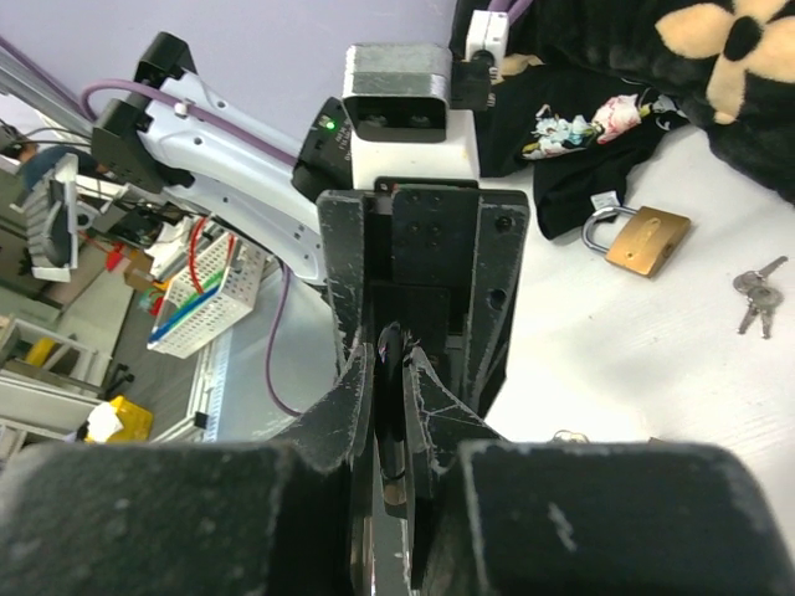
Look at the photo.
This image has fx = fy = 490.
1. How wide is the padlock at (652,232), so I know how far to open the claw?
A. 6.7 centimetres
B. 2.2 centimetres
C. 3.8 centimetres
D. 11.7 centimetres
A
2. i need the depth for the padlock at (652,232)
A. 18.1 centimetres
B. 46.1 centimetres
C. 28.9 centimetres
B
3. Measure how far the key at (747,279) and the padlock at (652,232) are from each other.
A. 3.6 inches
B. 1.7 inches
A
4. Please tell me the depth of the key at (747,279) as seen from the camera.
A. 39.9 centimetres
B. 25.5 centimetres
A
